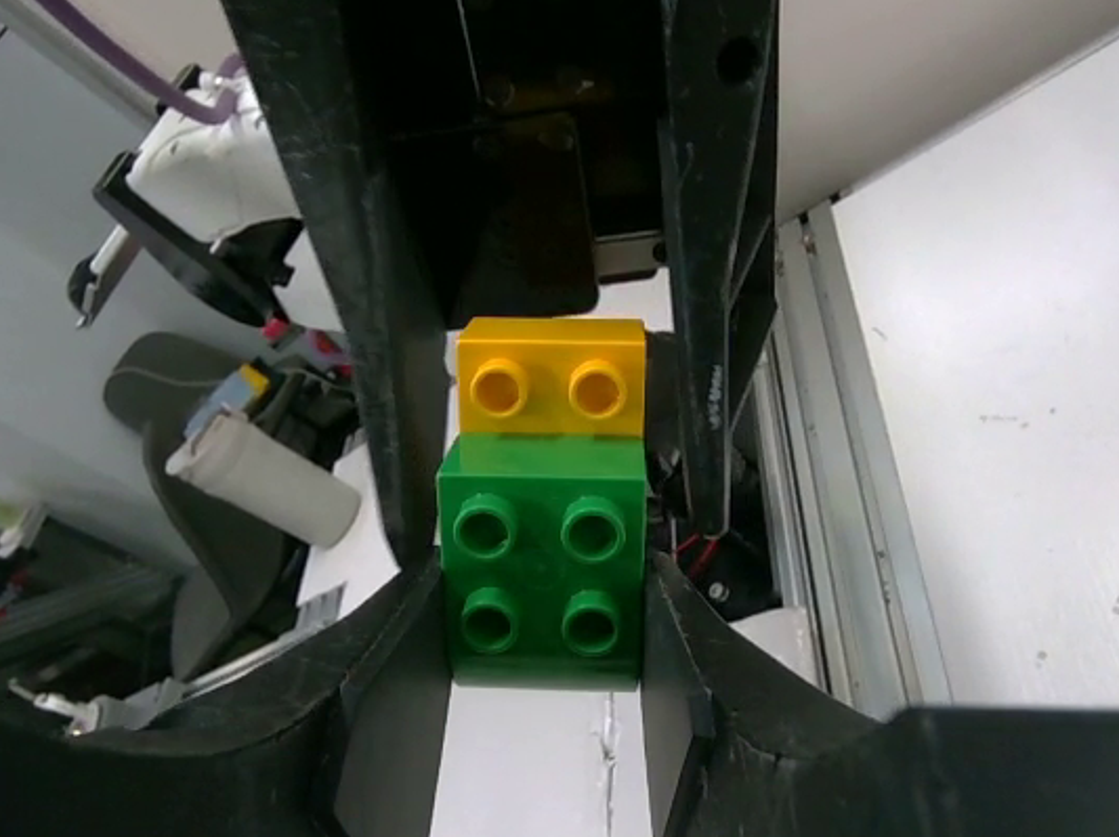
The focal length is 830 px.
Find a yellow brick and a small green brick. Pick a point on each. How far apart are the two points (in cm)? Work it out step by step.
Yellow brick: pixel (534, 376), depth ≈ 13.6 cm
Small green brick: pixel (540, 512), depth ≈ 12.4 cm
Gap in the image plane ≈ 2.2 cm
Depth gap = 13.6 − 12.4 = 1.2 cm
Total distance = √(gap in the image plane² + depth gap²) = √(2.2² + 1.2²) = 2.5 cm
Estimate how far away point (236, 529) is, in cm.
191.9
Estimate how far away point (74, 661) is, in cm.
278.0
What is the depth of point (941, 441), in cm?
48.3
